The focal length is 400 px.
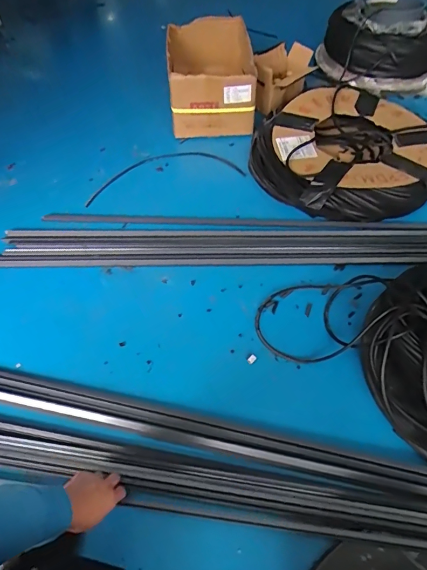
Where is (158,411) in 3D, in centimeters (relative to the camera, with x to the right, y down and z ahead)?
(-10.4, 23.8, 75.9)

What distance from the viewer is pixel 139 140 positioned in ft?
4.070

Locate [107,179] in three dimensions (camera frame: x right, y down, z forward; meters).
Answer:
(-0.314, -0.312, 1.194)

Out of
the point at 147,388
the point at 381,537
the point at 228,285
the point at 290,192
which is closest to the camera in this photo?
the point at 381,537

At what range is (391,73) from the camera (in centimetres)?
136.4

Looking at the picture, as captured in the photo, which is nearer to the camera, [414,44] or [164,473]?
[164,473]

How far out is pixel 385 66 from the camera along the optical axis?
1.324 m

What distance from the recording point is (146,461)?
2.371ft

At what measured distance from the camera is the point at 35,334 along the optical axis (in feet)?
2.919

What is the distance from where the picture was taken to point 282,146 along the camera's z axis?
1.147m

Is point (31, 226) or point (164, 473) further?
point (31, 226)

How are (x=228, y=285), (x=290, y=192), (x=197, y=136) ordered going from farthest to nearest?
(x=197, y=136)
(x=290, y=192)
(x=228, y=285)

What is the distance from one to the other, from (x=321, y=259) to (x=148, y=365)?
1.591ft

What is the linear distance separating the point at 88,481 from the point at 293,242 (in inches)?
27.38

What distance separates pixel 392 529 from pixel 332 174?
2.621ft

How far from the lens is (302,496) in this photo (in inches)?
26.55

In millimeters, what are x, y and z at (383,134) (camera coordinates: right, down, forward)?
(502, -446, 1194)

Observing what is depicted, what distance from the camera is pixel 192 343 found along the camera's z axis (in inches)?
34.02

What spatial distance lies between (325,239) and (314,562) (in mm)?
685

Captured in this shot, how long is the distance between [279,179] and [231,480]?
760mm

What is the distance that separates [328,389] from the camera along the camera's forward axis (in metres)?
0.800

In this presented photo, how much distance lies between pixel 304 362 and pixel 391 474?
246 mm

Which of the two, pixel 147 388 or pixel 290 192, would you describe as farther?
pixel 290 192
